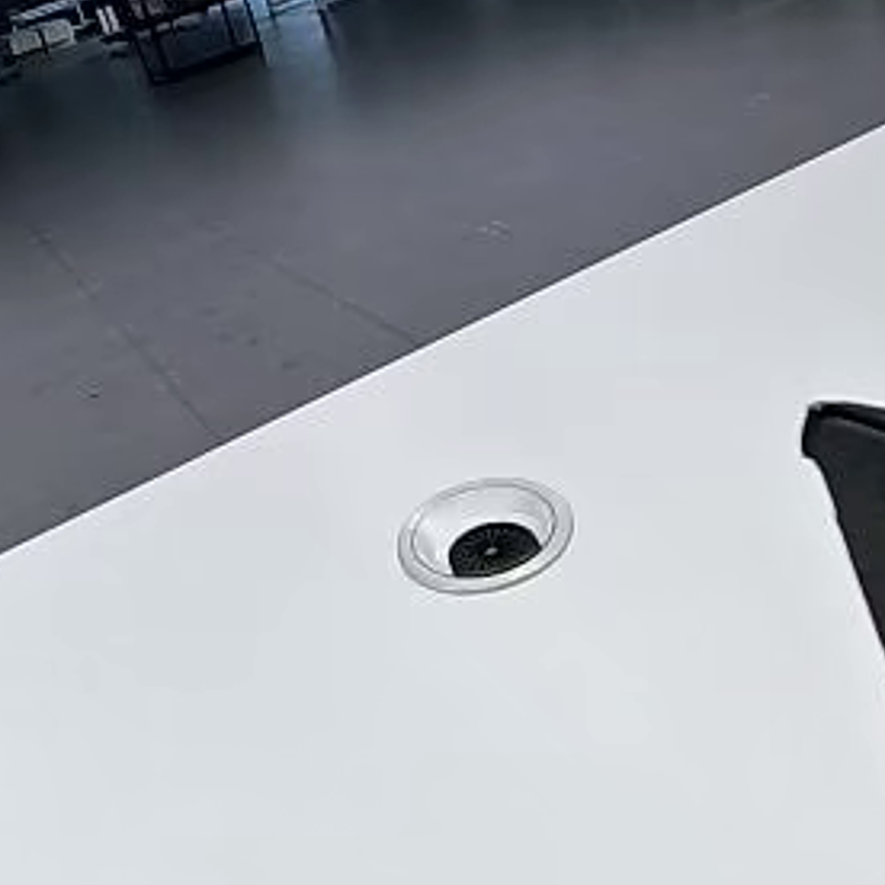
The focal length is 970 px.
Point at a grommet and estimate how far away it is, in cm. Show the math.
Pixel: (485, 543)
Edges: (402, 535), (569, 535)
Size in pixels = 569 - 402 = 167 px
Actual size ~ 6.7 cm
Depth = focal length * actual size / size in pixels = 970 * 6.7 / 167 = 38.9 cm
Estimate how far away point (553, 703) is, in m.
0.288
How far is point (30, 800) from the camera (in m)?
0.314
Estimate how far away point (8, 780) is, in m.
0.326
